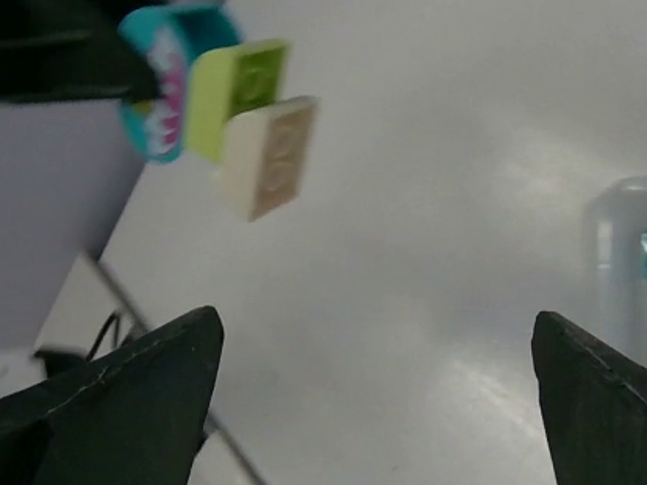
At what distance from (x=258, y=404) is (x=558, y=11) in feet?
1.49

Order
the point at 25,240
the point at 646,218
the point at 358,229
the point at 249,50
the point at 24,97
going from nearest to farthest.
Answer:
the point at 249,50, the point at 24,97, the point at 646,218, the point at 358,229, the point at 25,240

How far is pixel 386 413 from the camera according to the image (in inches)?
20.16

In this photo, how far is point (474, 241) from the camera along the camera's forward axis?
48.7 centimetres

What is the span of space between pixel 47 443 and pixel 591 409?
81mm

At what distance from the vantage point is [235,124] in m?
0.23

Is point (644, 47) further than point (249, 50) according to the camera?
Yes

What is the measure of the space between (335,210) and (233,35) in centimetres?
35.0

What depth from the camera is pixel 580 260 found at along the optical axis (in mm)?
421

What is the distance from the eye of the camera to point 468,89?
521 millimetres

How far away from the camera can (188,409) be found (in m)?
0.13

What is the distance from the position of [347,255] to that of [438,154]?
0.13 metres

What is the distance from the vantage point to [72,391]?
0.10 m

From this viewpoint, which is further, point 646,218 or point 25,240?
point 25,240

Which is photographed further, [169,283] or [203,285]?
[169,283]

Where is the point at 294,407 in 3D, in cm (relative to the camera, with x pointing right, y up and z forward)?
(-2.6, -15.6, 58.6)

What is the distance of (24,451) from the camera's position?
0.249 feet

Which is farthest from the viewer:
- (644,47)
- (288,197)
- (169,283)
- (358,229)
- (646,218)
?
(169,283)

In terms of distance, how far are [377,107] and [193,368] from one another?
49.1cm

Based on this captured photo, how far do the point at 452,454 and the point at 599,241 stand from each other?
20.0 centimetres

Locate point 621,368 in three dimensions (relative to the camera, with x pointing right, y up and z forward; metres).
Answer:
(0.049, -0.021, 0.097)

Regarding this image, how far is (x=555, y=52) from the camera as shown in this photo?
0.47 meters

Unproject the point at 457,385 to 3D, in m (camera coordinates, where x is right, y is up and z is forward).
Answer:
(0.105, -0.112, 0.471)
